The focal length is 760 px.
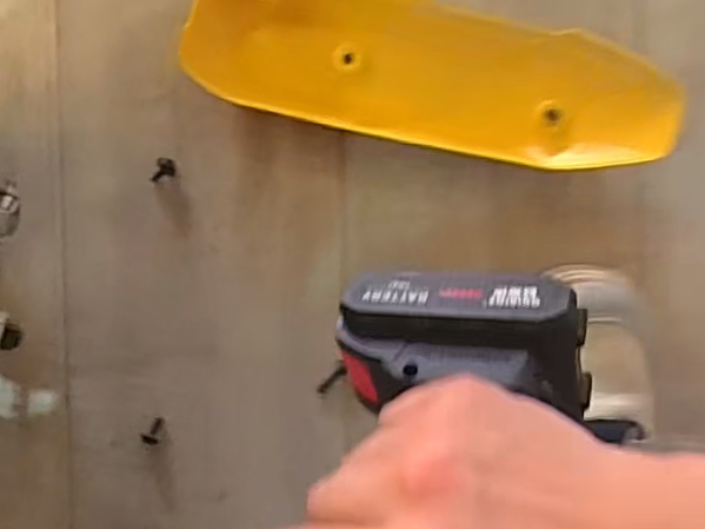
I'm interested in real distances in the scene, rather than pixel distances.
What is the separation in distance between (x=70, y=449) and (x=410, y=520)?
0.39 meters

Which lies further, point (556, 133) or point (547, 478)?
point (556, 133)

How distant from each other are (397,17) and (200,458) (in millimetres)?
331

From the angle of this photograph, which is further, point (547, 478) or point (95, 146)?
point (95, 146)

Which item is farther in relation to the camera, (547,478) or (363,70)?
(363,70)

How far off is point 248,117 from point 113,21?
118 mm

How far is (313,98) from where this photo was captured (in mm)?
507

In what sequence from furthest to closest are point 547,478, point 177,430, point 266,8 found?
point 177,430 > point 266,8 > point 547,478

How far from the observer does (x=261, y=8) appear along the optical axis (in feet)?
1.61

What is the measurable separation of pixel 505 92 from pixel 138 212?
26.3cm

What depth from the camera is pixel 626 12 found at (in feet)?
1.75

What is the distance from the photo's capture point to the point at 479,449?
251 mm

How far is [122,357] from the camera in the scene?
1.778 ft

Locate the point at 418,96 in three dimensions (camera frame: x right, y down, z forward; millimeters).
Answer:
(44, -111, 502)

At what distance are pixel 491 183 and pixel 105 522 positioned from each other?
363 mm

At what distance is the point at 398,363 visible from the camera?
0.32 meters

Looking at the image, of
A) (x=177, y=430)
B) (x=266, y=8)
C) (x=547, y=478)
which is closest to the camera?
(x=547, y=478)

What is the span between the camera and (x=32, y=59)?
0.53 meters

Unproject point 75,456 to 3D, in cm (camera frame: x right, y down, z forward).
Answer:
(-20.0, 13.9, 54.8)

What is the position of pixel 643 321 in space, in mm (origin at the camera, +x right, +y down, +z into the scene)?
(196, 38, 520)

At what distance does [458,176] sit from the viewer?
51.4 centimetres

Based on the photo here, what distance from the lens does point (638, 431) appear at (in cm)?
43.5

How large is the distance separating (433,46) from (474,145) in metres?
0.07
